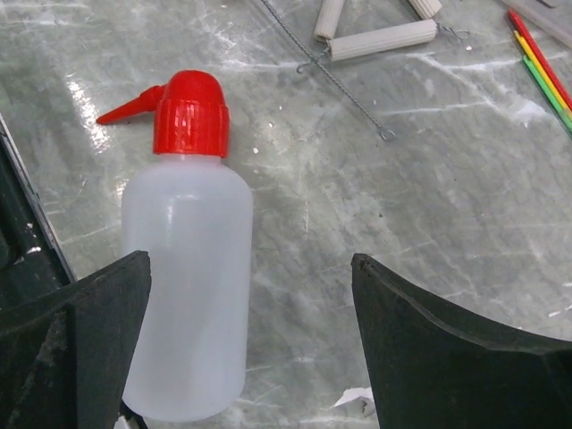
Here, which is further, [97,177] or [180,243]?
[97,177]

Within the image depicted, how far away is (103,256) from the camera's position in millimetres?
205

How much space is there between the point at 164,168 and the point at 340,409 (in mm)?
167

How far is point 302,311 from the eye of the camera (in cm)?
21.6

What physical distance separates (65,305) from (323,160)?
15.0cm

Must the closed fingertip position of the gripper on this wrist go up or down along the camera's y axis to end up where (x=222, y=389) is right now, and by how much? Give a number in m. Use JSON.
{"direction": "down", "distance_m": 0.062}

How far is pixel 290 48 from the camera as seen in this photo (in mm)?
204

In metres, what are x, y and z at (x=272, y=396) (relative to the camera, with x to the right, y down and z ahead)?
(-0.008, 0.103, 0.219)

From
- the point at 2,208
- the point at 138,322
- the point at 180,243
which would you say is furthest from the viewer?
the point at 2,208

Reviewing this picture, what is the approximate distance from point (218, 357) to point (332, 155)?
0.383ft

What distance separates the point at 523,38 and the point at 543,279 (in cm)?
13.1

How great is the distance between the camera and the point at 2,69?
19.4cm

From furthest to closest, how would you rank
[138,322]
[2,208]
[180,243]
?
[2,208] > [180,243] > [138,322]

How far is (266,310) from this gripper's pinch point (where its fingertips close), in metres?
0.07

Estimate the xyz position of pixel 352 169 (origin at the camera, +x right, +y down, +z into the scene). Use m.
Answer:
(0.036, -0.024, 0.212)

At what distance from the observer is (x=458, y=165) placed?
21.6 centimetres

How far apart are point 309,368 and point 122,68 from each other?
192mm

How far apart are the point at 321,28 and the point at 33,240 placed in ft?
0.61

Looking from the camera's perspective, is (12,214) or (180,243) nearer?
(180,243)

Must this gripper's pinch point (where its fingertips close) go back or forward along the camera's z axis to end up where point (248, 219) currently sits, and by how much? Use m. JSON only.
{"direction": "forward", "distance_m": 0.035}

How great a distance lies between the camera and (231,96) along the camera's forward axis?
0.668 ft

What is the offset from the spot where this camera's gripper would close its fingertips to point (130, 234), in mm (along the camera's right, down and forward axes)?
(-53, -9, 15)

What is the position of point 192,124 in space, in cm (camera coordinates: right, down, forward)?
(-4.0, -3.8, 16.2)

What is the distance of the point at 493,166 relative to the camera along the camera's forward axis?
217mm

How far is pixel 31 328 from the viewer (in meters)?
0.07

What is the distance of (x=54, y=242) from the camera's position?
7.99 inches

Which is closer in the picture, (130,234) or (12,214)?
(130,234)
